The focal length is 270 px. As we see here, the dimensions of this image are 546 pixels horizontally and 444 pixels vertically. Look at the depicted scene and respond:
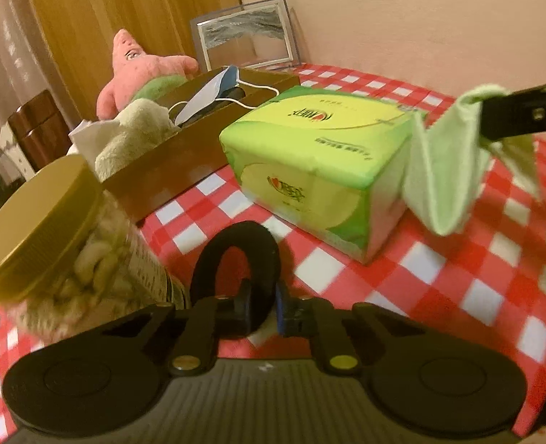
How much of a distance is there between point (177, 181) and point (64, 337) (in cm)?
21.2

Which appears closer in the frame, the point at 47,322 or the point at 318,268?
the point at 47,322

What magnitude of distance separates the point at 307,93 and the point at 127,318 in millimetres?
203

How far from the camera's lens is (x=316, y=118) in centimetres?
16.6

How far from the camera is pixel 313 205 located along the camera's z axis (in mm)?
171

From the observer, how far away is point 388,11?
0.315 m

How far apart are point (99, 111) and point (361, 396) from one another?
57.0cm

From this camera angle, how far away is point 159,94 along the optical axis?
433mm

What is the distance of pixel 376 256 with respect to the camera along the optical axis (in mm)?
182

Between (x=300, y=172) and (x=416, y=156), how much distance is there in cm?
6.8

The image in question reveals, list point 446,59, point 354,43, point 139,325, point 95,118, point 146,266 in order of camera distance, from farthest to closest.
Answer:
point 95,118
point 354,43
point 446,59
point 146,266
point 139,325

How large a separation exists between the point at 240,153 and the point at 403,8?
1.269ft

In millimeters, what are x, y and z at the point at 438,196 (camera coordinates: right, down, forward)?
(76, -12, 106)

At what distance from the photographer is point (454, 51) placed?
0.274 meters

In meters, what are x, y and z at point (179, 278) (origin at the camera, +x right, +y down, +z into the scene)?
(-0.076, 0.046, 0.207)

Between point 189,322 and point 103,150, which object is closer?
point 189,322

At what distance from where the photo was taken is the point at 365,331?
7.5cm

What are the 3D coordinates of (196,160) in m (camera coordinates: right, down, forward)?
(-0.082, -0.067, 0.278)

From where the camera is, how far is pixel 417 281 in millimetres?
161

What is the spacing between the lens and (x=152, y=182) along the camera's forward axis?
0.258m

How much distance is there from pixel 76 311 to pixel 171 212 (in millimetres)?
186

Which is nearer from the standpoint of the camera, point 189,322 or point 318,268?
point 189,322

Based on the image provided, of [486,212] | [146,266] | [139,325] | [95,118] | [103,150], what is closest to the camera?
[139,325]
